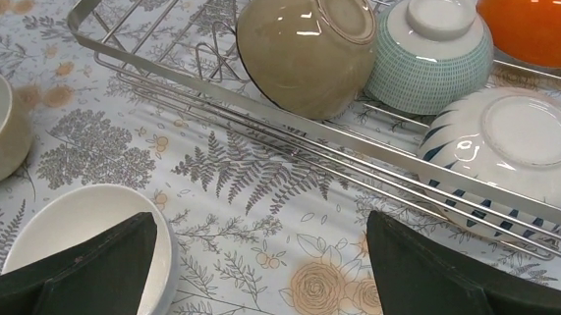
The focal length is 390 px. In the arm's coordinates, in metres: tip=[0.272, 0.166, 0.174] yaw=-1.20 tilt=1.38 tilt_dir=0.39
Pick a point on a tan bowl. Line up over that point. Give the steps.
Tan bowl: at (306, 30)
Spot straight below the gripper: (292, 300)
Error right in the image: about 0.023 m
Error up in the image: about 0.142 m
Image right, in the arm's axes = (cos(yaw), sin(yaw)) = (cos(-1.20), sin(-1.20)) = (0.362, -0.932)
Image up, in the arm's axes = (-sin(yaw), cos(yaw)) = (0.932, 0.362)
Move = error right * image right + error up * image up = 0.023 * (0.362, -0.932) + 0.142 * (0.932, 0.362) = (0.141, 0.030) m
Goal = tip + move = (0.272, 0.166) + (0.141, 0.030) = (0.413, 0.196) m
Distance to move = sqrt(0.141^2 + 0.030^2) = 0.144 m
Lined up before the move (within 0.02 m)? 0.144 >= 0.02, so no
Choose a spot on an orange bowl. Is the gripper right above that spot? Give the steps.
Orange bowl: at (529, 6)
Spot straight below the gripper: (292, 300)
Error right in the image: about 0.200 m
Error up in the image: about 0.206 m
Image right, in the arm's axes = (cos(yaw), sin(yaw)) = (cos(-1.20), sin(-1.20)) = (0.362, -0.932)
Image up, in the arm's axes = (-sin(yaw), cos(yaw)) = (0.932, 0.362)
Move = error right * image right + error up * image up = 0.200 * (0.362, -0.932) + 0.206 * (0.932, 0.362) = (0.264, -0.112) m
Goal = tip + move = (0.272, 0.166) + (0.264, -0.112) = (0.536, 0.054) m
Distance to move = sqrt(0.264^2 + (-0.112)^2) = 0.287 m
Lined up (within 0.02 m)? 0.287 >= 0.02, so no
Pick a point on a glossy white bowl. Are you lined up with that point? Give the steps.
Glossy white bowl: at (87, 211)
Spot straight below the gripper: (292, 300)
Error right in the image: about -0.148 m
Error up in the image: about 0.059 m
Image right, in the arm's axes = (cos(yaw), sin(yaw)) = (cos(-1.20), sin(-1.20)) = (0.362, -0.932)
Image up, in the arm's axes = (-sin(yaw), cos(yaw)) = (0.932, 0.362)
Move = error right * image right + error up * image up = -0.148 * (0.362, -0.932) + 0.059 * (0.932, 0.362) = (0.001, 0.159) m
Goal = tip + move = (0.272, 0.166) + (0.001, 0.159) = (0.273, 0.325) m
Distance to move = sqrt(0.001^2 + 0.159^2) = 0.159 m
Lined up (within 0.02 m)? 0.159 >= 0.02, so no
